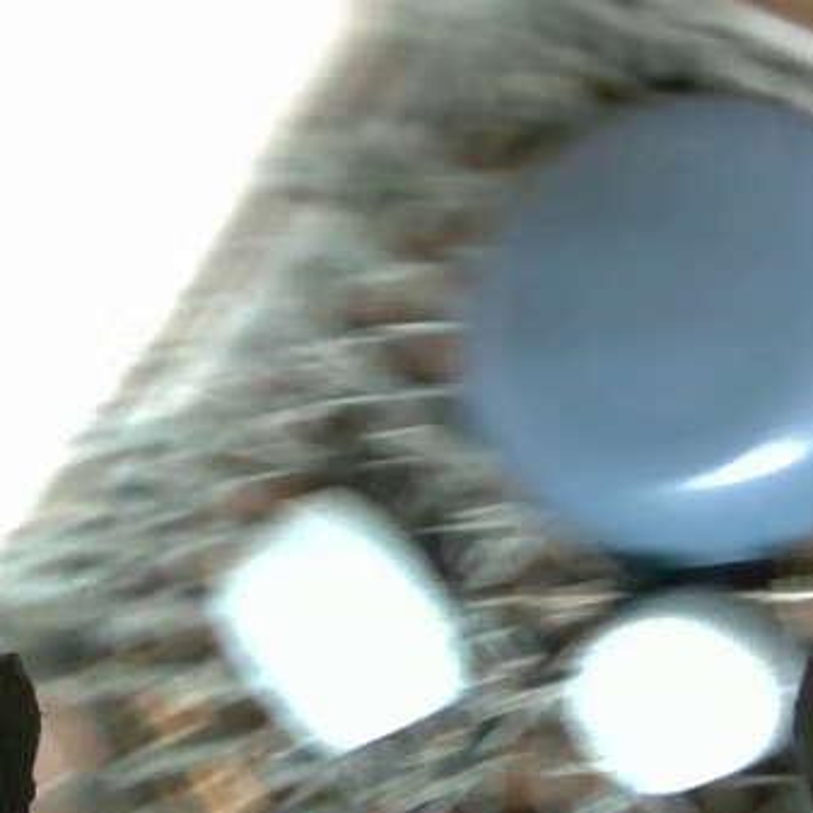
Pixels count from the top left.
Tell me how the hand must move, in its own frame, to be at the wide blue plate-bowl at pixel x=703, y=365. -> Shift 11.3 cm to the right, 2.8 cm down and 20.5 cm forward.
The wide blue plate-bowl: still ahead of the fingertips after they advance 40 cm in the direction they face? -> No
